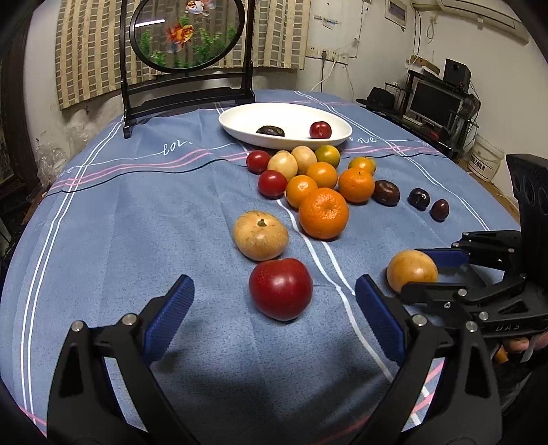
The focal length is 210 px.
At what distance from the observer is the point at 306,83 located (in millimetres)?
1163

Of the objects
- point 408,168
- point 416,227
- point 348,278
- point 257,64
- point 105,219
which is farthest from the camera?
point 257,64

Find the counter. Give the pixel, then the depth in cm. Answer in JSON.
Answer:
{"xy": [137, 219], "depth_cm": 19.1}

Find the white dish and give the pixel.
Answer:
(240,127)

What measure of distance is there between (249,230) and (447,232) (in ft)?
0.847

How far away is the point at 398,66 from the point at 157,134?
181.9 centimetres

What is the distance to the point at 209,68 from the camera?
913 mm

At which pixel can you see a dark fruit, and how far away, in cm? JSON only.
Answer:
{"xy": [271, 131], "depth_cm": 31.5}

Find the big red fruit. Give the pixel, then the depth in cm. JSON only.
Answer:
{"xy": [281, 288], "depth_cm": 12.0}

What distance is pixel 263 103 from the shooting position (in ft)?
1.503

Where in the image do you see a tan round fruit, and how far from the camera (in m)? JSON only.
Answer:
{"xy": [261, 234], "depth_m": 0.159}

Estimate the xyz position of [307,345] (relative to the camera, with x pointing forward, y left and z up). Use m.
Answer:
(0.118, -0.022, -0.085)

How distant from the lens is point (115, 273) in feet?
0.471

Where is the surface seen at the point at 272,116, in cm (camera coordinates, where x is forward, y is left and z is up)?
(44.9, 0.4, 23.2)

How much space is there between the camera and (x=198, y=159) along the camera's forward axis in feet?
0.934

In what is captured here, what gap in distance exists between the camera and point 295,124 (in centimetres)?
42.9

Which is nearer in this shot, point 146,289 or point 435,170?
point 146,289

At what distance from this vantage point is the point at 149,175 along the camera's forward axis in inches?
9.91

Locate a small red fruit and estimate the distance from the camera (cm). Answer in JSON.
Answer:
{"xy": [320, 130], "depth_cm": 33.3}

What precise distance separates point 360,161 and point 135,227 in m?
0.288

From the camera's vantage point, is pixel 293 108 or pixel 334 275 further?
pixel 293 108

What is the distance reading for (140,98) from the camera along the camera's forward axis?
86.8cm

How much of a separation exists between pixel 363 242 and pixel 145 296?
0.199m
